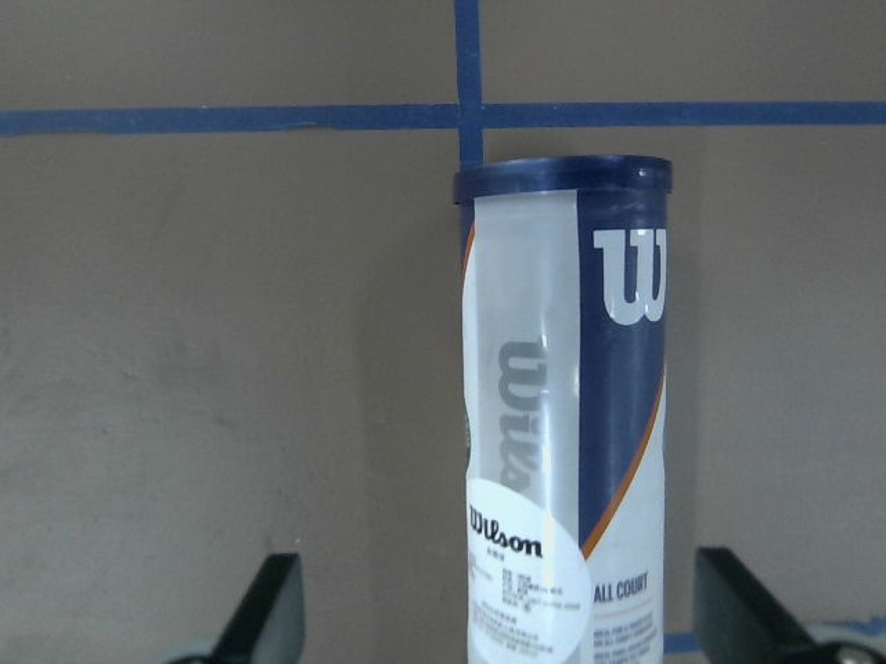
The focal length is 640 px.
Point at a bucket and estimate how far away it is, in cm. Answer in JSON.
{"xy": [568, 417], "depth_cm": 20.7}
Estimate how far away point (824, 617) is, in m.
0.30
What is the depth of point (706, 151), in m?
0.27
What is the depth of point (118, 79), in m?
0.25
